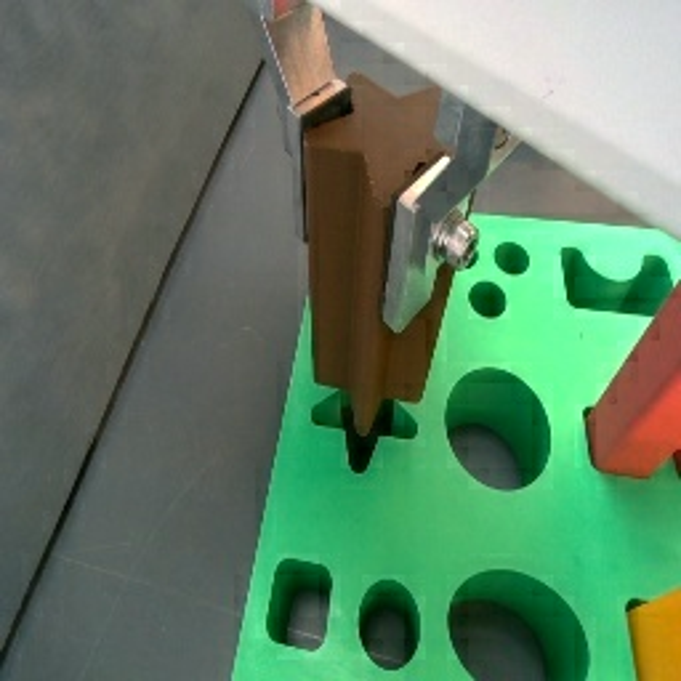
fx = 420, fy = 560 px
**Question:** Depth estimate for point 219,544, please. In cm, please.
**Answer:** It's about 24.8cm away.

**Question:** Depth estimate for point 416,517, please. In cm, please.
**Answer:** It's about 19.6cm away.

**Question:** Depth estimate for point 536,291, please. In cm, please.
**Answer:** It's about 24.9cm away.

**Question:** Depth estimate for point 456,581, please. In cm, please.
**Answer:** It's about 18.3cm away.

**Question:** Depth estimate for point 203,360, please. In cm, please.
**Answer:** It's about 30.8cm away.

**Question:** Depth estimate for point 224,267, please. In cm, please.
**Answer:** It's about 34.8cm away.

